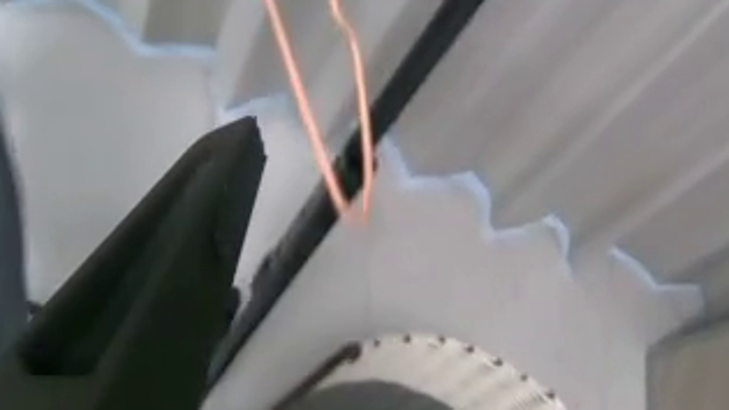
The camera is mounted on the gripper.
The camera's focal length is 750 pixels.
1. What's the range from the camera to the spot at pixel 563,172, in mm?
1470mm
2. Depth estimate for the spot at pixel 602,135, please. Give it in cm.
135.6cm
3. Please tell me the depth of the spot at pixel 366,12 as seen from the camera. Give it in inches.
48.9in
